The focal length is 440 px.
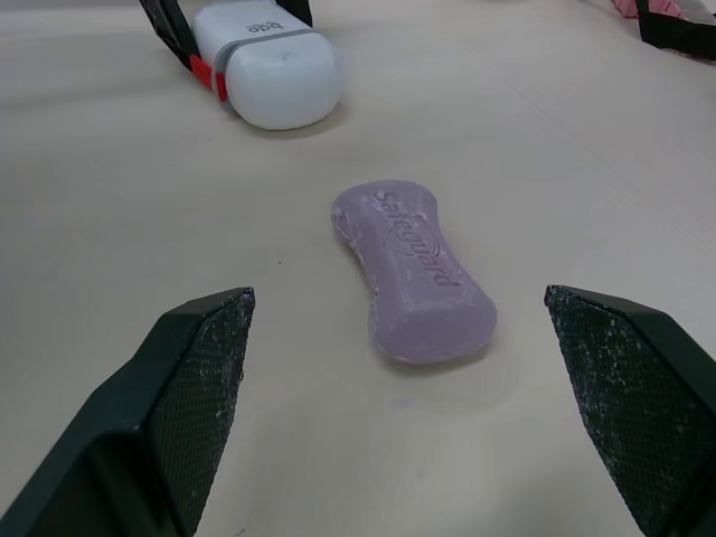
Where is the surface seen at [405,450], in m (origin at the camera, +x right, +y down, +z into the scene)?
(0.014, 0.055, 0.134)

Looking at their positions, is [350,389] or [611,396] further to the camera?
[350,389]

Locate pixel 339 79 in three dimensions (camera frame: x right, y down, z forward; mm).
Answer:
(-12, -110, 253)

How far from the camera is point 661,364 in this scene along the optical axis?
0.065m

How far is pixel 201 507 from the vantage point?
0.072 m

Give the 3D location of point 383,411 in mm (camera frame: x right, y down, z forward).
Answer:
(7, 47, 144)

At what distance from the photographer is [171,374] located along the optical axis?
6.3cm

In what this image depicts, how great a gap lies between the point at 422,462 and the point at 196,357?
88 millimetres

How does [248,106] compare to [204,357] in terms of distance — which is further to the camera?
[248,106]

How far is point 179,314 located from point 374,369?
9.2 centimetres

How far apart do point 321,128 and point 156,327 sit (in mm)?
214

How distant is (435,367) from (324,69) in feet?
0.571

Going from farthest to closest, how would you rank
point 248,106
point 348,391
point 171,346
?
point 248,106, point 348,391, point 171,346

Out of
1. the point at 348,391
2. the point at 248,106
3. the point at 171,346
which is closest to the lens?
the point at 171,346

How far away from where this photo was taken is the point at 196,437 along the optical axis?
6.9 cm

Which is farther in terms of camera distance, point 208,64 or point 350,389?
point 208,64

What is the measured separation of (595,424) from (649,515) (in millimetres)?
17

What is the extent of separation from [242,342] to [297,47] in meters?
0.199

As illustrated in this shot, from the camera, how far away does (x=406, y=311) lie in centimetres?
15.0

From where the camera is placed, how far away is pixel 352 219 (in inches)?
7.18

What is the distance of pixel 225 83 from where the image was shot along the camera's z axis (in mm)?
245

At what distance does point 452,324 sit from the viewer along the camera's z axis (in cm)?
15.2

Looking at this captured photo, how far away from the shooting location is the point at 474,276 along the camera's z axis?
195 mm
